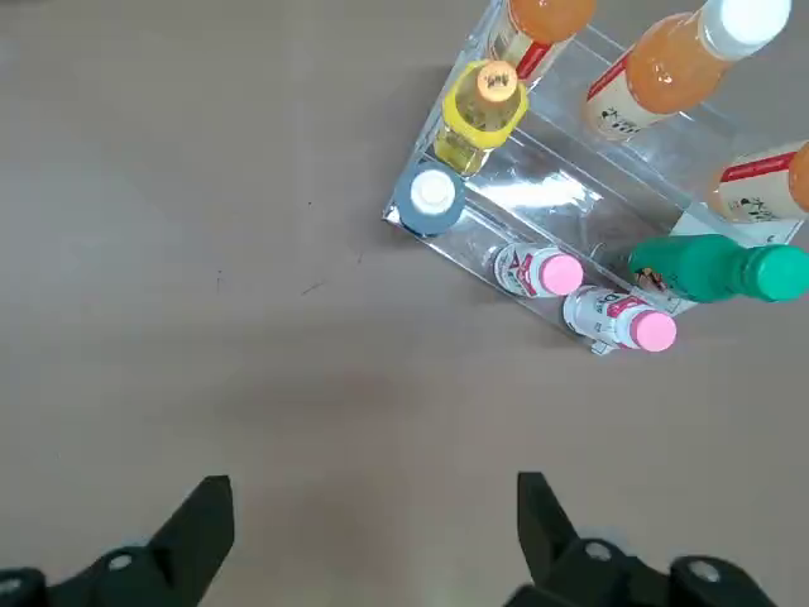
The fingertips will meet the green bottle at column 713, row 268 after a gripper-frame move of 0.277 m right, 0.055 m up and 0.280 m forward.
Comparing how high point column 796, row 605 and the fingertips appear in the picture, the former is lower.
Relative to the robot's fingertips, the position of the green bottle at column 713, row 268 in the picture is higher.
